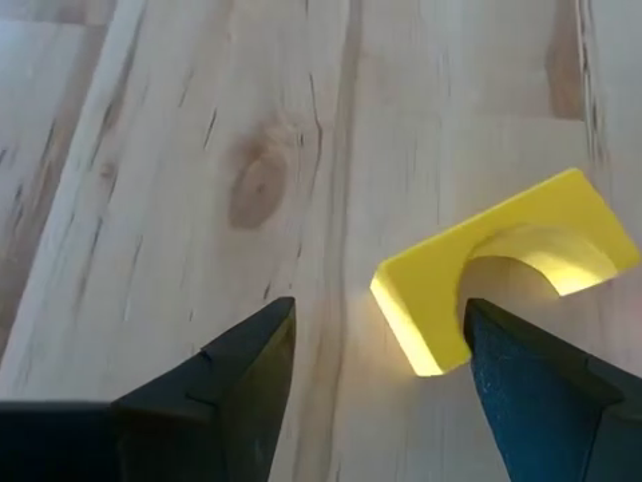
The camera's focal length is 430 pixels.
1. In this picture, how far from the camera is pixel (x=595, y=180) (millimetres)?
137
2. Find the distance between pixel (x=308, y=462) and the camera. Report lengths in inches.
4.5
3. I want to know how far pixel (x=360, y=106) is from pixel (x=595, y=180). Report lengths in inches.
3.2
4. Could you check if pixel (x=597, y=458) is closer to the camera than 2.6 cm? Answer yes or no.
no
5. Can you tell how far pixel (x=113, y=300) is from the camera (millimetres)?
132
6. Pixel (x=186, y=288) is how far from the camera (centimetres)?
13.2
